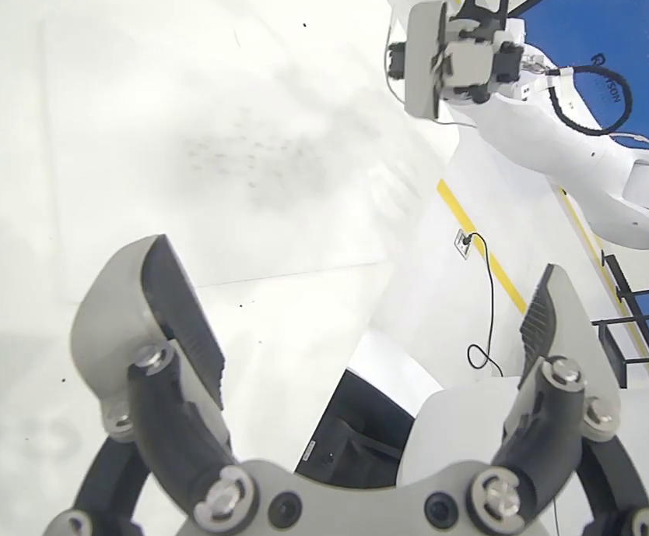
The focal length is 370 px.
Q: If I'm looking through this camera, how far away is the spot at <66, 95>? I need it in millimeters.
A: Depth: 264 mm.
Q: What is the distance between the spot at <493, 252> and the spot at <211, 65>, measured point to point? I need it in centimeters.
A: 209.9 cm
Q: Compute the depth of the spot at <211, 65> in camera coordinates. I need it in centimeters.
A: Approximately 34.0 cm.
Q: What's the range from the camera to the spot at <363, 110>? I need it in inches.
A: Estimated at 18.7 in.
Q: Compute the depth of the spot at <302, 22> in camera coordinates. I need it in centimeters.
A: 43.1 cm from the camera.
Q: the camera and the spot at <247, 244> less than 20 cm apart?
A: no
